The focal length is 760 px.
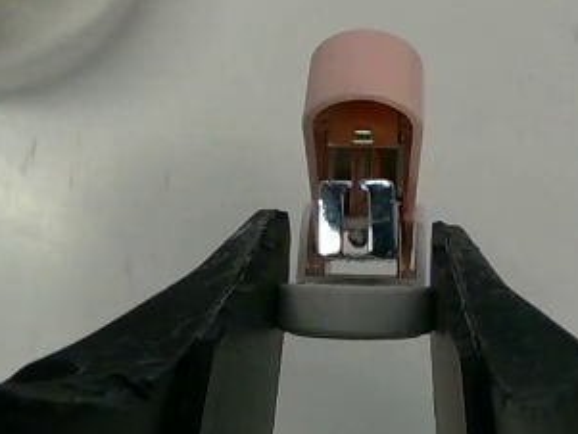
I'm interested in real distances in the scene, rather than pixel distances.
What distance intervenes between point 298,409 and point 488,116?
1.272 ft

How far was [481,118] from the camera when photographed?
0.43 meters

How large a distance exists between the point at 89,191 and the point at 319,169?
0.875 feet

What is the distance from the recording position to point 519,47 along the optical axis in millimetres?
437

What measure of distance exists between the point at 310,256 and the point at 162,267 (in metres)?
0.27

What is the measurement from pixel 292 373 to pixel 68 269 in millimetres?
324

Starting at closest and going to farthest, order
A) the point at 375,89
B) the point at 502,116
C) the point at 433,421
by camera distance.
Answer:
1. the point at 433,421
2. the point at 375,89
3. the point at 502,116

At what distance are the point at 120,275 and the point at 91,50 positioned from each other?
0.11 metres

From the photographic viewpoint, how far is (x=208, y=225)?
397mm

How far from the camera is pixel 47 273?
0.38m

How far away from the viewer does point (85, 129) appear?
1.262 feet

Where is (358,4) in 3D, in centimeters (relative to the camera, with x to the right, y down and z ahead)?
(3.9, -11.9, 41.5)

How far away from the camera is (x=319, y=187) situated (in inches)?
5.35

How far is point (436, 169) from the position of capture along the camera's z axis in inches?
16.73

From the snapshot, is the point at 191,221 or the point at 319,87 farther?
the point at 191,221

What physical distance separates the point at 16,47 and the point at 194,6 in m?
0.09

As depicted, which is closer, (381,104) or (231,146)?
(381,104)

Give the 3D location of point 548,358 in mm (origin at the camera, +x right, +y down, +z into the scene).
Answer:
(27, 15, 77)

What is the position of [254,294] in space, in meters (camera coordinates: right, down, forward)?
(-0.004, 0.010, 0.105)

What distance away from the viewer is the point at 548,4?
442 mm

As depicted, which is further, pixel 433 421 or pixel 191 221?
pixel 191 221

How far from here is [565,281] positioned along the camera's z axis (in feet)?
1.45

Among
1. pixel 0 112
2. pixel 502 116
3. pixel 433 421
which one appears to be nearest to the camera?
pixel 433 421
